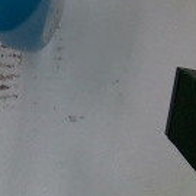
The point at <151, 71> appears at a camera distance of 34.4 cm.
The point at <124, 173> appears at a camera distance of 35.0 cm.
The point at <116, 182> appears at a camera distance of 35.0 cm.
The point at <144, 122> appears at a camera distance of 34.8 cm.
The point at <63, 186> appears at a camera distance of 34.5 cm.
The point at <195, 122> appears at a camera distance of 10.3 cm.
